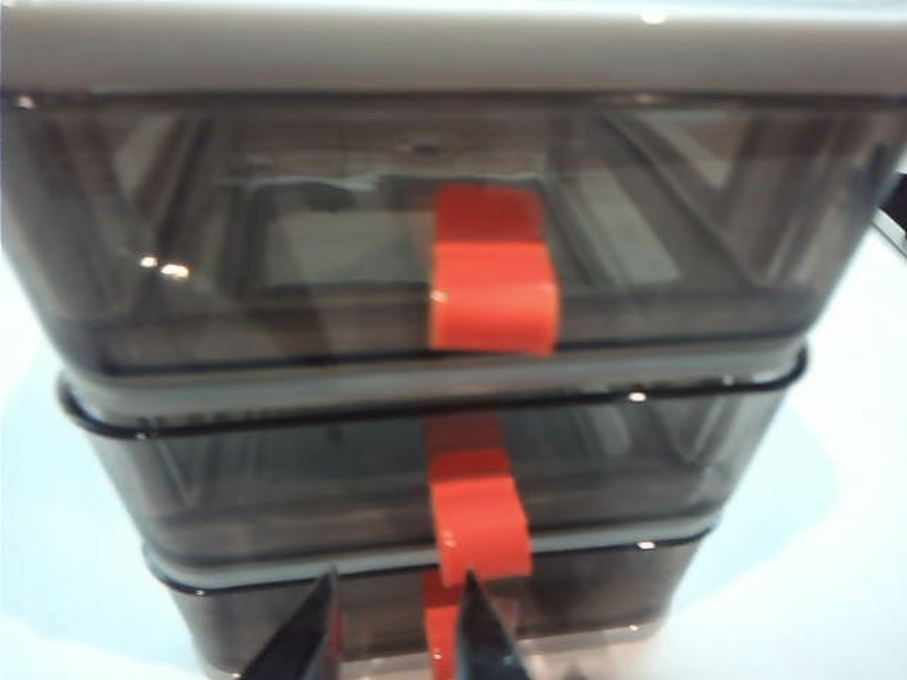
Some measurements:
lateral correction for the bottom handle at <442, 642> ... 0.004 metres right
forward reach from the gripper tips to the bottom handle at <442, 642> ... 0.033 metres
the bottom handle at <442, 642> up/down offset (gripper frame) ... 0.055 metres down
